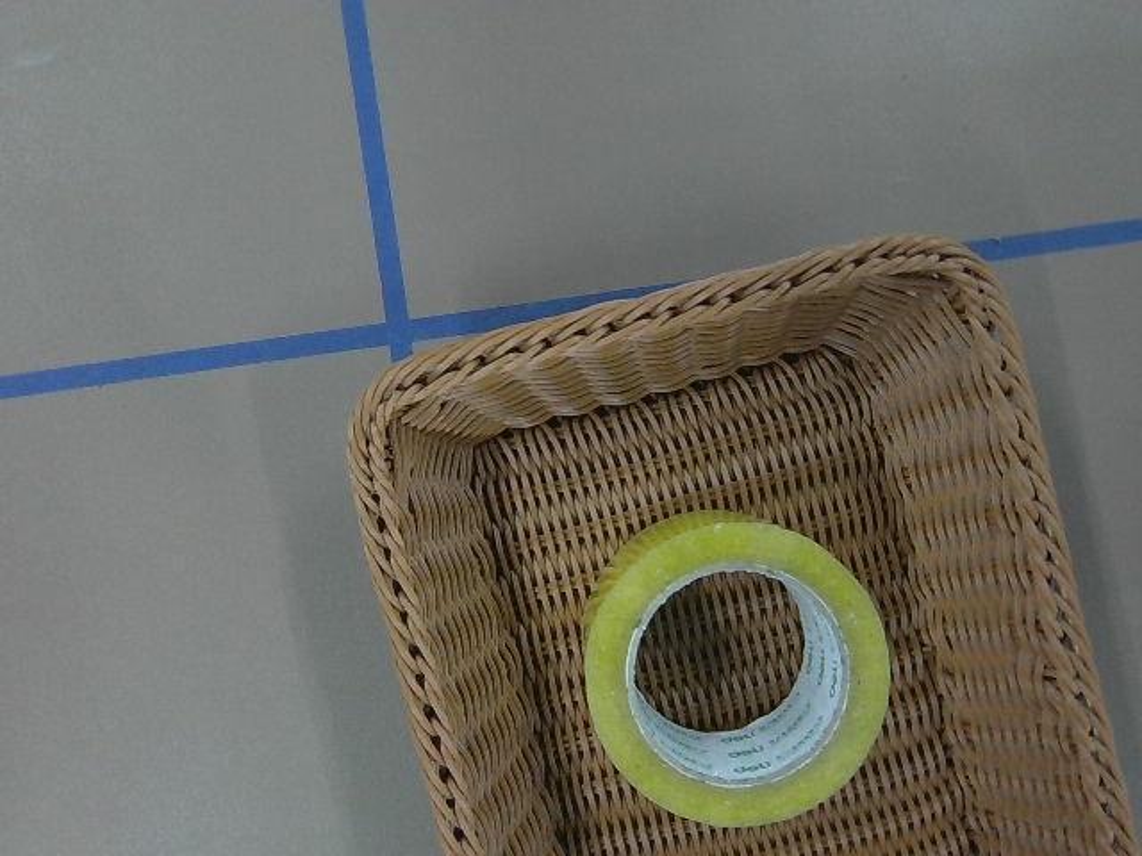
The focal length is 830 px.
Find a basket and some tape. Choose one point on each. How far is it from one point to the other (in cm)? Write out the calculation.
Basket: at (830, 393), depth ≈ 35.5 cm
Tape: at (768, 771), depth ≈ 31.4 cm
Offset across the image ≈ 15.0 cm
Depth offset = 35.5 - 31.4 = 4.1 cm
Straight-line distance = √(offset across the image² + depth offset²) = √(15.0² + 4.1²) = 15.6 cm
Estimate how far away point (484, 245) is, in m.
0.372
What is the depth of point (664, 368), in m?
0.334
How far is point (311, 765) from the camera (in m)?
0.364
